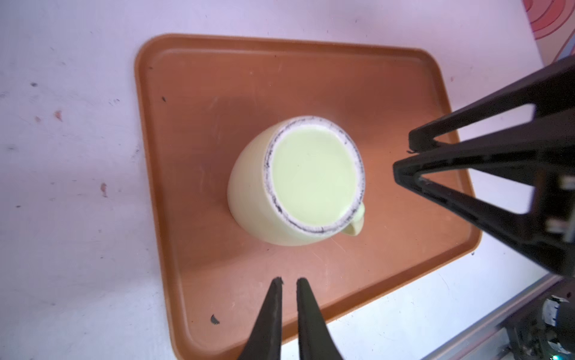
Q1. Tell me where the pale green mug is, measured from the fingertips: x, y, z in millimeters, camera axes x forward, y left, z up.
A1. (2, -4, 47)

